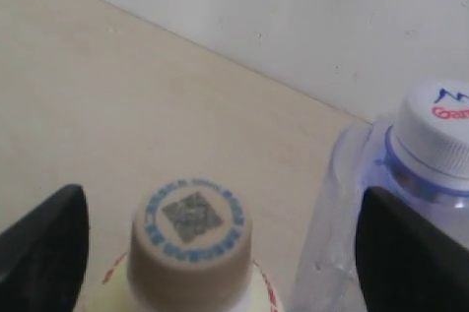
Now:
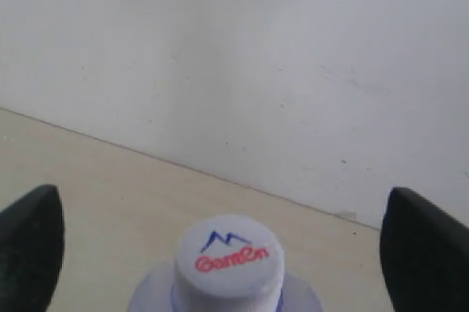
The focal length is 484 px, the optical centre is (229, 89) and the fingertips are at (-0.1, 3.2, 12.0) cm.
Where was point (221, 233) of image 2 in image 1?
[450, 91]
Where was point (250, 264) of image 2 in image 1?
out of view
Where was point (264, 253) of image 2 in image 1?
out of view
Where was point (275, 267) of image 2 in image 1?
out of view
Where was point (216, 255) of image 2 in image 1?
[450, 108]
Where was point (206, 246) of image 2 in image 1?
[438, 99]
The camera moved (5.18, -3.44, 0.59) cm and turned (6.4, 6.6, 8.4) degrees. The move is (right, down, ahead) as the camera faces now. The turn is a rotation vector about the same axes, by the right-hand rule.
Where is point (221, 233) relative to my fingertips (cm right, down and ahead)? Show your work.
Same point in image 1: (450, 91)
Lens distortion: small
Corrected for the turn = (450, 91) rotated by (-6.4, -6.6, -8.4) degrees = (388, 117)
Shift in x = 388 − 221 = 167 px
Pixels from centre = 388 − 229 = 159 px
Depth = (focal length × move right − pixels from centre × move ahead) / shift = (484 × 5.18 − 159 × 0.59) / 167 = (2507.12 − 93.81) / 167 = 2413.31 / 167 = 14.5 cm
Right of the camera = (x − centre x) × depth / focal length = (221 − 229) × 14.5 / 484 = -0.2 cm
Down from the camera = (y − centre y) × depth / focal length = (233 − 89) × 14.5 / 484 = 4.3 cm
Offset = (right, down, depth) − fingertips = (-0.2, 4.3, 14.5) − (-0.1, 3.2, 12.0) = (-0.1, 1.1, 2.5) cm
Between the fingers? no
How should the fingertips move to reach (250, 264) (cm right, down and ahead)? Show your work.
Same point in image 1: out of view, so can't triangulate
Depth by eye ≈ 13.7 cm
Right of the camera = (x − centre x) × depth / focal length = (250 − 229) × 13.7 / 484 = 0.6 cm
Down from the camera = (y − centre y) × depth / focal length = (264 − 89) × 13.7 / 484 = 5.0 cm
Offset = (right, down, depth) − fingertips = (0.6, 5.0, 13.7) − (-0.1, 3.2, 12.0) = (0.7, 1.8, 1.7) cm
Between the fingers? no
